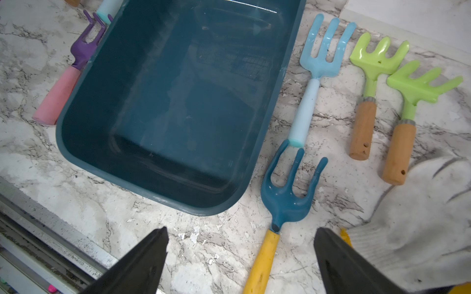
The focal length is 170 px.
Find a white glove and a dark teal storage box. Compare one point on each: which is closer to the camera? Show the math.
White glove: pixel (420, 216), depth ≈ 20.9 cm
Dark teal storage box: pixel (166, 102), depth ≈ 26.9 cm
Compare the depths: 20.9 < 26.9
Closer to the camera: white glove
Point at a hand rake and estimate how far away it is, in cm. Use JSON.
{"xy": [285, 201], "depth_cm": 22.0}
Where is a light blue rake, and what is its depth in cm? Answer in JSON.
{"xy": [318, 58], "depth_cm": 27.1}
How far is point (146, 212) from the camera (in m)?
0.24
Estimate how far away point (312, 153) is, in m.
0.24
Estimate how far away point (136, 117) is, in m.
0.27
